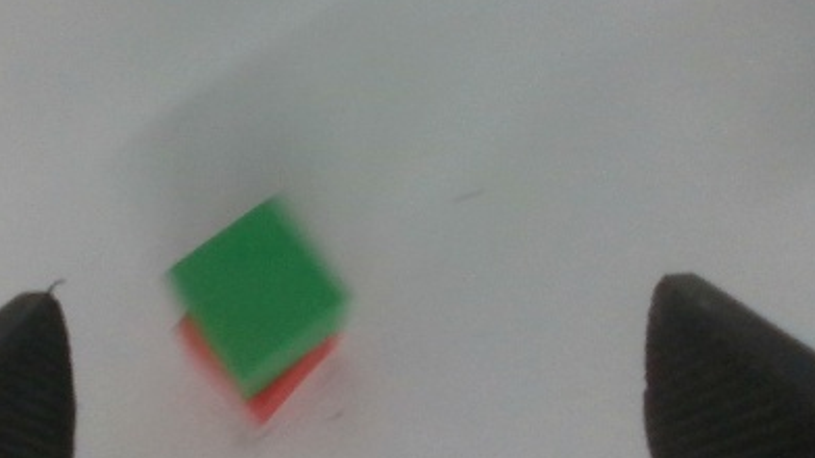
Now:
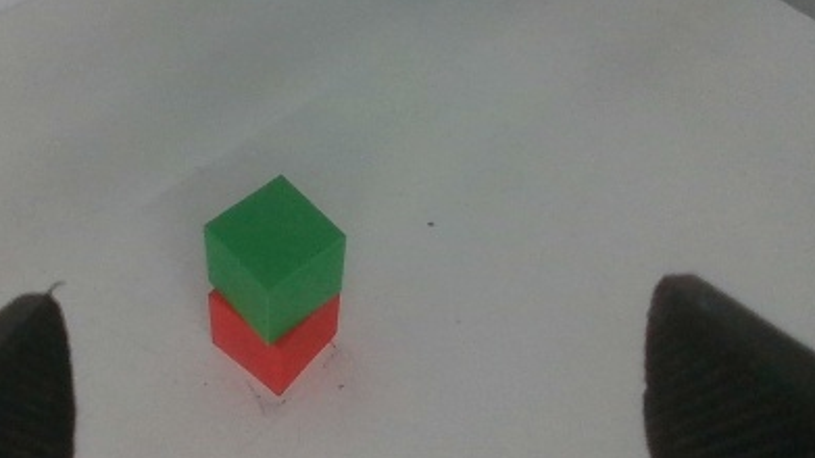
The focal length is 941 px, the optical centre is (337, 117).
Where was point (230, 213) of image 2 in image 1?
[199, 256]
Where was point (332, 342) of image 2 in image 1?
[328, 359]
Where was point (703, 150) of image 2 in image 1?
[802, 114]
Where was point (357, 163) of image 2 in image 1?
[371, 115]
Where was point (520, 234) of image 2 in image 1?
[563, 221]
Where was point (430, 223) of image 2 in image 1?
[455, 203]
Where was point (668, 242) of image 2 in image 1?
[743, 240]
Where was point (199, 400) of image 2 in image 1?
[169, 425]
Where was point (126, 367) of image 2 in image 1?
[85, 378]
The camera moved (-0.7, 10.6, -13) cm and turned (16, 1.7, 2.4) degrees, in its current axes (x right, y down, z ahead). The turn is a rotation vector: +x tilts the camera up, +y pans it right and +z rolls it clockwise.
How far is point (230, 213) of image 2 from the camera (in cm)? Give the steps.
Match in image 1: (199, 256)
Lens distortion: small
Corrected for the turn = (199, 256) rotated by (-16, -1.7, -2.4) degrees = (169, 552)
Shift in y = 552 − 213 = 339 px
Pixels from centre = 552 − 117 = 435 px
Depth = (focal length × move down − pixels from centre × move ahead) ÷ shift = (941 × 10.6 − 435 × (-13)) ÷ 339 = (9974.6 − (-5655)) ÷ 339 = 15629.6 ÷ 339 = 46.1 cm
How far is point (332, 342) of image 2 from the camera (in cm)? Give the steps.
Match in image 1: (328, 359)
Lens distortion: small
Corrected for the turn = (328, 359) rotated by (-16, -1.7, -2.4) degrees = (314, 671)
Shift in y = 671 − 342 = 329 px
Pixels from centre = 671 − 117 = 554 px
Depth = (focal length × move down − pixels from centre × move ahead) ÷ shift = (941 × 10.6 − 554 × (-13)) ÷ 329 = (9974.6 − (-7202)) ÷ 329 = 17176.6 ÷ 329 = 52.2 cm
